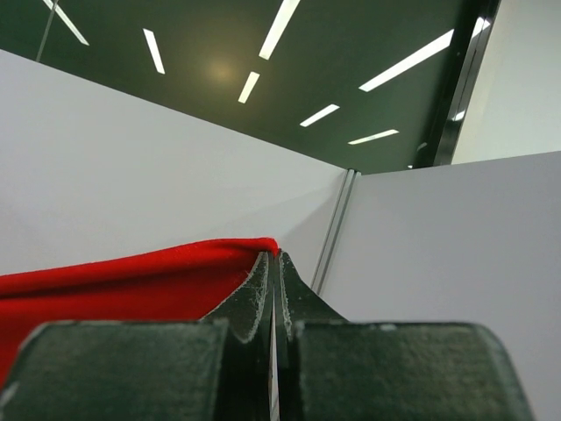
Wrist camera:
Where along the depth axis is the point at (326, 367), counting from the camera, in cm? 3cm
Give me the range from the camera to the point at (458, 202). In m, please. 0.52m
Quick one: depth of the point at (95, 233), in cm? 77cm
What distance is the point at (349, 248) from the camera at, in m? 0.80m
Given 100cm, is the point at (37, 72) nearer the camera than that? yes
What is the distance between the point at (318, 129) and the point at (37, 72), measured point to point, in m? 0.71m
